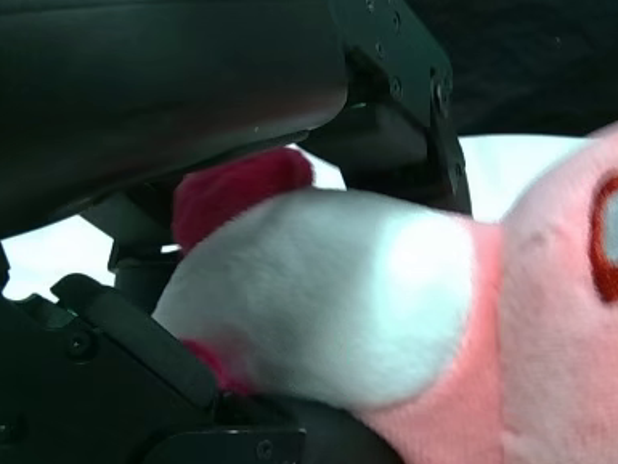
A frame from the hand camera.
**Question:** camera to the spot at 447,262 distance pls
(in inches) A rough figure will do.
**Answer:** 4 in

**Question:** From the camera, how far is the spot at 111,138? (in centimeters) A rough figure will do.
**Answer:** 7 cm

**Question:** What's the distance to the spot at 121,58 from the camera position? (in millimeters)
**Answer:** 65 mm

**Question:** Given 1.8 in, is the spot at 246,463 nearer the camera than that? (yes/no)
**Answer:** No

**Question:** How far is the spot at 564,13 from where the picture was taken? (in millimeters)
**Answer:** 682 mm

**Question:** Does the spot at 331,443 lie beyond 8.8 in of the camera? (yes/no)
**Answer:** No

